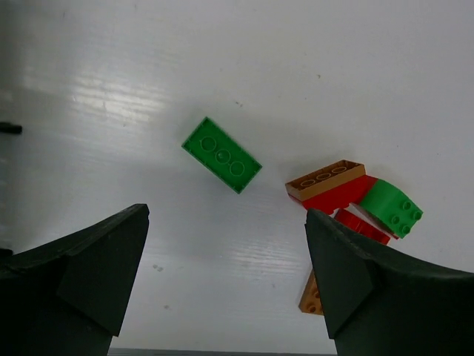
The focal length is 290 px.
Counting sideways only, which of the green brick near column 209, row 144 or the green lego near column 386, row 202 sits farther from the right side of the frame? The green brick.
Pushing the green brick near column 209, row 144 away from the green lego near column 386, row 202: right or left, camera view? Left.
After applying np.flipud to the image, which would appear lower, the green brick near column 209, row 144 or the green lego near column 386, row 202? The green brick.
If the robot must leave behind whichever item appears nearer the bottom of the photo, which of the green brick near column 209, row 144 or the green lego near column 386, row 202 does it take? The green brick.
